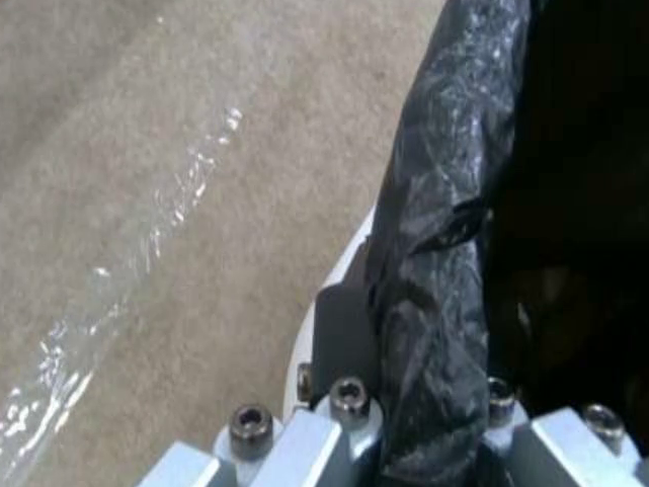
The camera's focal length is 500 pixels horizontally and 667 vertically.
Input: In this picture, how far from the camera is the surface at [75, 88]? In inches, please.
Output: 20.6
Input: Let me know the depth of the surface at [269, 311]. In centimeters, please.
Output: 46.3
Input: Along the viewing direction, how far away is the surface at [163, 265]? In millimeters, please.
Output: 462
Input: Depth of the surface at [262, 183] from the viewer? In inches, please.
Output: 20.4
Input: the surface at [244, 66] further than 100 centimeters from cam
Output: No.
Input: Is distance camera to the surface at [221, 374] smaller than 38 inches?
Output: Yes.
